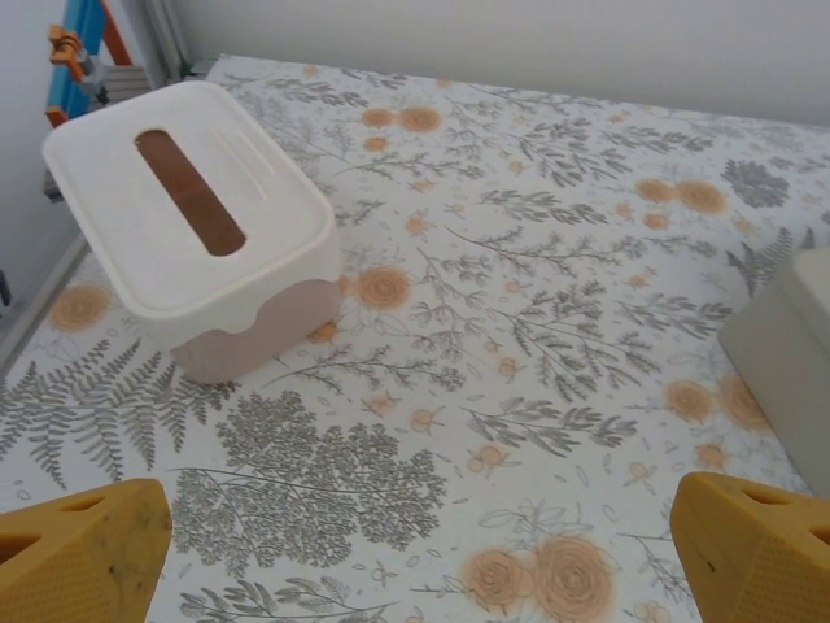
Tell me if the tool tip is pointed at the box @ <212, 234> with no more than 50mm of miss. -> No
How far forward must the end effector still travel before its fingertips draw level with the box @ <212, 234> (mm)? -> Approximately 217mm
